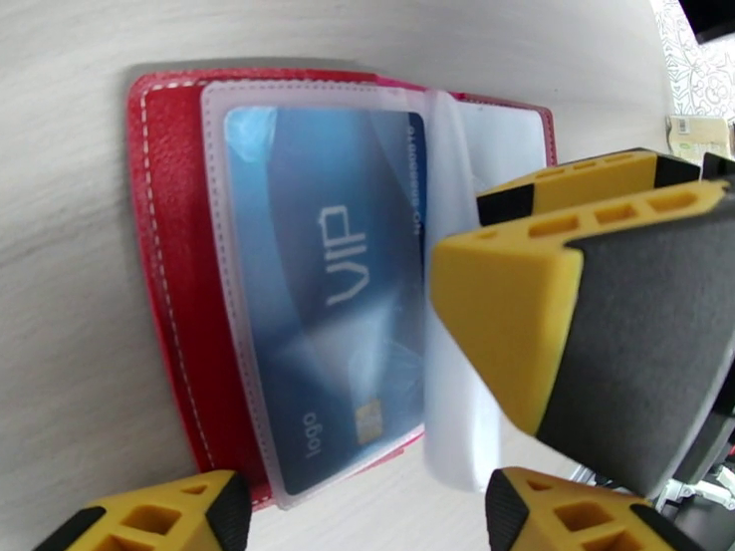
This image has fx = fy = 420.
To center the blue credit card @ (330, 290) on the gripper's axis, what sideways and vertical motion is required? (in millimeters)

Left: 7 millimeters, up: 44 millimeters

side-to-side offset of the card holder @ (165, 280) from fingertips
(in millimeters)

Left: 37 millimeters

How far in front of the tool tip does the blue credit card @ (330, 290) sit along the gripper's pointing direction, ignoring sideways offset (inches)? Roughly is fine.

1 inch

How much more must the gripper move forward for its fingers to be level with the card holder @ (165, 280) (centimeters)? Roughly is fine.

1 centimeter

